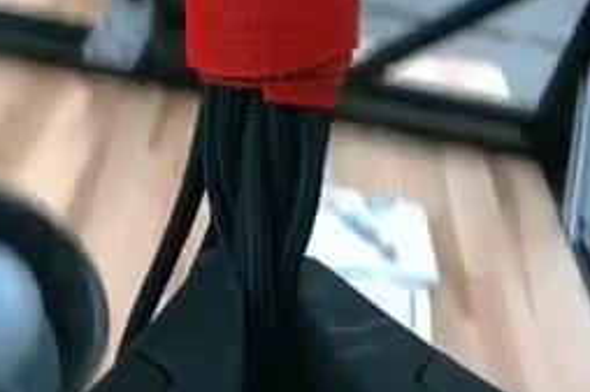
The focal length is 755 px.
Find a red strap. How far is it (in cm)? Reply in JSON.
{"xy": [270, 27], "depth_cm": 8.8}
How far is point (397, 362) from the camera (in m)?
0.072
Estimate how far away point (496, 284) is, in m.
0.561
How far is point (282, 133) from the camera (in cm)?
9.2
